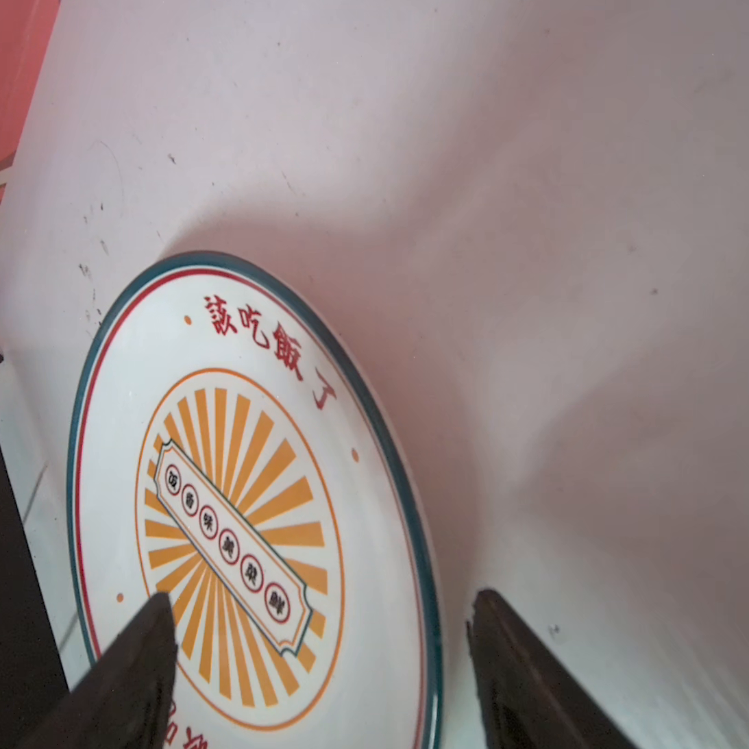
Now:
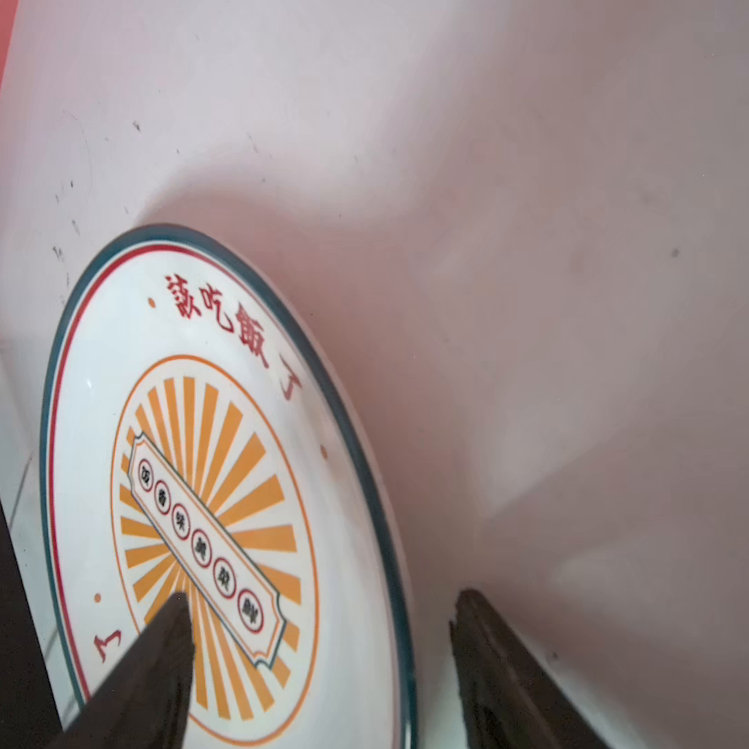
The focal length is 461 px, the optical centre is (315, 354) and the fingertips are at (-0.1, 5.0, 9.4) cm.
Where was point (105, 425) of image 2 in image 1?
[132, 433]
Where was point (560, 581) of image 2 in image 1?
[570, 571]
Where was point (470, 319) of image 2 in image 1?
[484, 339]
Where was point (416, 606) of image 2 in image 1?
[444, 591]
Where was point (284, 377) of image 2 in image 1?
[318, 389]
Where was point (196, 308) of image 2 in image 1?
[232, 325]
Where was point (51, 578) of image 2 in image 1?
[74, 579]
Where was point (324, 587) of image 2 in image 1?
[350, 578]
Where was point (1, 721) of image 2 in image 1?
[21, 718]
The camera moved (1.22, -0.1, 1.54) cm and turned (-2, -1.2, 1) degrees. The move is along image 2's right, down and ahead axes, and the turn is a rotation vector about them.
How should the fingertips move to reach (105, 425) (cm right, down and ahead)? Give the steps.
Match in image 1: (132, 433)
Lens distortion: small
Corrected for the turn = (132, 433) rotated by (2, 1.2, -1) degrees = (145, 419)
Shift in x = 145 - 105 = 40 px
Pixels from centre = 145 - 315 = -170 px
Depth = (focal length * move right - pixels from centre * move ahead) / shift = (461 * 1.22 - (-170) * 1.54) / 40 = (562.42 - (-261.8)) / 40 = 824.22 / 40 = 20.6 cm
Right of the camera ~ -9.4 cm
Down from the camera ~ 2.9 cm
From the fingertips = (right, down, depth) - fingertips = (-9.4, 2.9, 20.6) - (-0.1, 5.0, 9.4) = (-9.3, -2.1, 11.2) cm
Between the fingers? no
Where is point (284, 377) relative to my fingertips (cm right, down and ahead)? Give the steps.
Match in image 1: (318, 389)
Lens distortion: small
Corrected for the turn = (318, 389) rotated by (2, 1.2, -1) degrees = (328, 373)
Shift in x = 328 - 284 = 44 px
Pixels from centre = 328 - 315 = 13 px
Depth = (focal length * move right - pixels from centre * move ahead) / shift = (461 * 1.22 - 13 * 1.54) / 44 = (562.42 - 20.02) / 44 = 542.4 / 44 = 12.3 cm
Right of the camera = (x - centre x) * depth / focal length = (284 - 315) * 12.3 / 461 = -0.8 cm
Down from the camera = (y - centre y) * depth / focal length = (377 - 354) * 12.3 / 461 = 0.6 cm
From the fingertips = (right, down, depth) - fingertips = (-0.8, 0.6, 12.3) - (-0.1, 5.0, 9.4) = (-0.7, -4.4, 2.9) cm
Between the fingers? no
